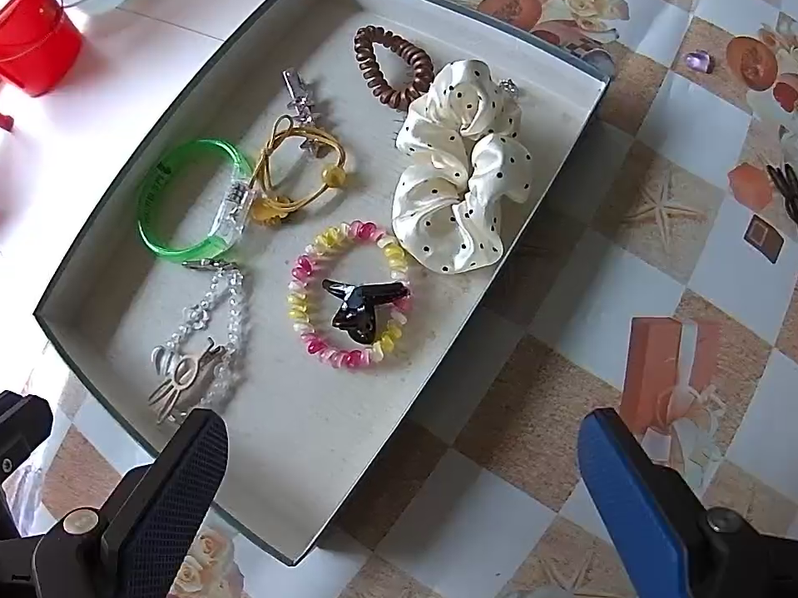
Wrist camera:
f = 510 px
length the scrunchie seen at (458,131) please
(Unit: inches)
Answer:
4.0
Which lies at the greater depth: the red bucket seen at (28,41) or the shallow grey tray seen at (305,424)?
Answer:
red bucket
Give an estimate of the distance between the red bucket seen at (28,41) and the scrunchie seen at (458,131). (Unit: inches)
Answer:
54.5
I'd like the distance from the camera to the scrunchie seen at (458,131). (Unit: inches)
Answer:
9.9
